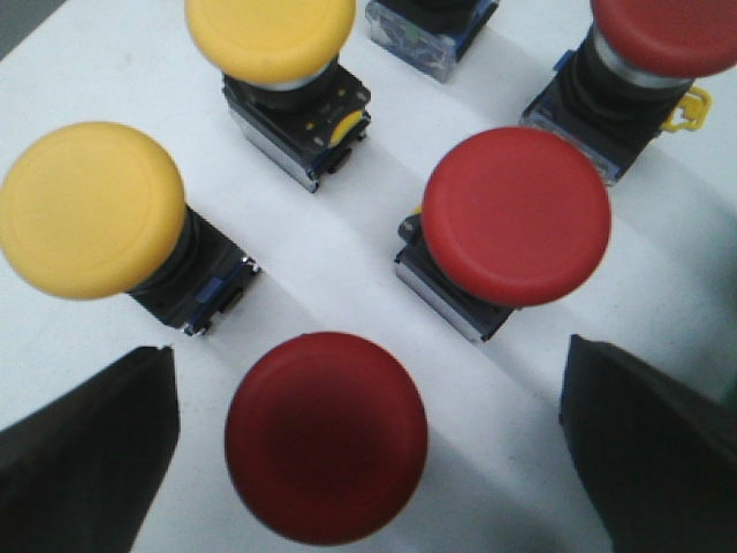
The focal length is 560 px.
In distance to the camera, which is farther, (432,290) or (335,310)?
(335,310)

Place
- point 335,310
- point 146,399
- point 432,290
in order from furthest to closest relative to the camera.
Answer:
1. point 335,310
2. point 432,290
3. point 146,399

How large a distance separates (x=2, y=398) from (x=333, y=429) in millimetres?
133

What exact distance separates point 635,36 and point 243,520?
0.546ft

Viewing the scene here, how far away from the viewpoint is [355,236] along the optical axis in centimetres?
19.2

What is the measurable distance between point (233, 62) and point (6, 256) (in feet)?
0.201

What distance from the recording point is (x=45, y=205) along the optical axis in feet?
0.379

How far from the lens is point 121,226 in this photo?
0.114 m

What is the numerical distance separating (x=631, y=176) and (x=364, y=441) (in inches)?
5.63

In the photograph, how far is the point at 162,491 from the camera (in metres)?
0.173

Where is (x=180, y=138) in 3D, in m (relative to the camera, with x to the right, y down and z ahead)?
(-0.067, -0.040, 0.200)

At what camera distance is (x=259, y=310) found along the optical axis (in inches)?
7.32

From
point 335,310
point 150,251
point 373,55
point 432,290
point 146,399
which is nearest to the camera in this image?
point 146,399

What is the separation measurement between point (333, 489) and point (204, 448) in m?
0.088

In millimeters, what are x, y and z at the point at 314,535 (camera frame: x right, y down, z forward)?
(-10, 51, 101)

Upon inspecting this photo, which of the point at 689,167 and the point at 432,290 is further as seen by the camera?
the point at 689,167

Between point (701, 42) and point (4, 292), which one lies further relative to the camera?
point (4, 292)

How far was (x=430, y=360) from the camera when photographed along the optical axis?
18.2 cm

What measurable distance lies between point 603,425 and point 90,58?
0.677 feet

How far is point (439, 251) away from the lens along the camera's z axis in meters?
0.114

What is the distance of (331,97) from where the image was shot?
0.527 ft

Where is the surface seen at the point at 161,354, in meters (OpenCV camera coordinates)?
(-0.036, 0.018, 0.098)

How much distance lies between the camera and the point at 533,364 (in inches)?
7.15
